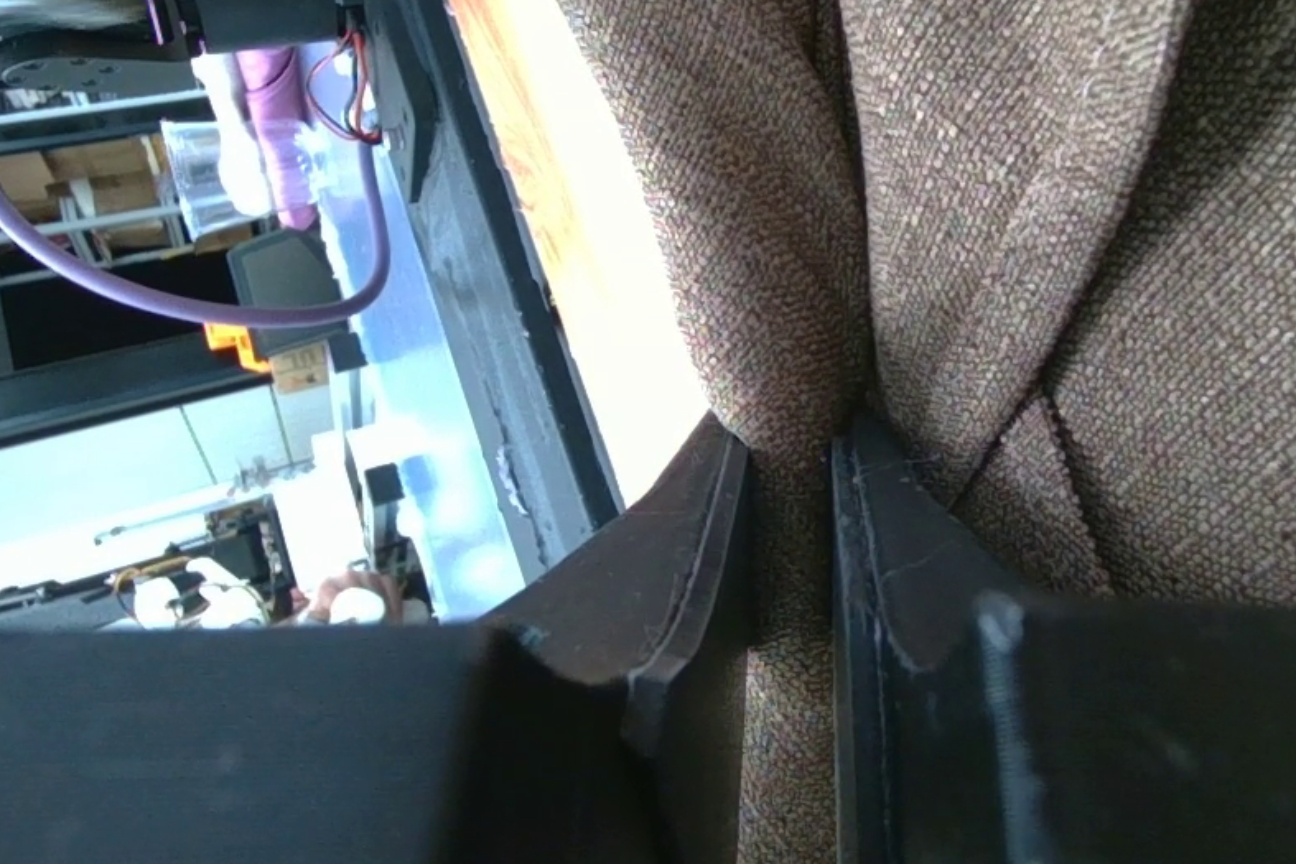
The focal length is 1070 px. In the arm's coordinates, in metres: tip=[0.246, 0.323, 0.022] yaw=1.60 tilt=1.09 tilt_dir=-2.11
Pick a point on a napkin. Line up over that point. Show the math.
Napkin: pixel (794, 455)
Spot straight below the gripper: (846, 407)
Error right in the image ≈ 0.017 m (measured parallel to the ground, though from here the point appears left of the landing spot)
Error up in the image ≈ 0.008 m (measured parallel to the ground, though from here the point appears below the landing spot)
Image right, in the arm's axes = (cos(yaw), sin(yaw)) = (cos(1.60), sin(1.60)) = (-0.029, 1.000)
Image up, in the arm's axes = (-sin(yaw), cos(yaw)) = (-1.000, -0.029)
Move = error right * image right + error up * image up = 0.017 * (-0.029, 1.000) + 0.008 * (-1.000, -0.029) = (-0.008, 0.017) m
Target = tip + move = (0.246, 0.323) + (-0.008, 0.017) = (0.238, 0.340) m
Length of the move = sqrt((-0.008)^2 + 0.017^2) = 0.019 m
Already lined up (within 0.02 m)? 0.019 < 0.02, so yes
